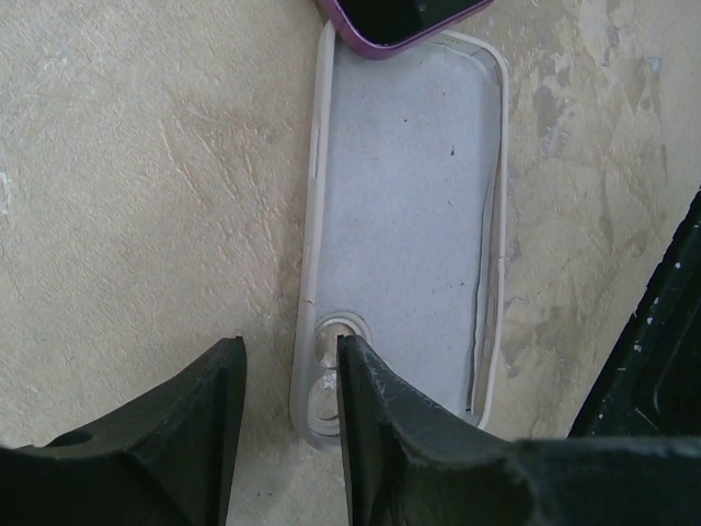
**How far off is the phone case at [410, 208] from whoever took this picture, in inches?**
approximately 7.0 in

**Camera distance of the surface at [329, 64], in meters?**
approximately 0.164 m

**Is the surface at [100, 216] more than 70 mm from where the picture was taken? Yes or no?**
yes

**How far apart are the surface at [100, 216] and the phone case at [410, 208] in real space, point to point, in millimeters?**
approximately 106 mm

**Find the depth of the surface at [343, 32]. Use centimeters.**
approximately 14.8 cm

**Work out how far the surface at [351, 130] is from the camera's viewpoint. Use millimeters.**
approximately 169 mm

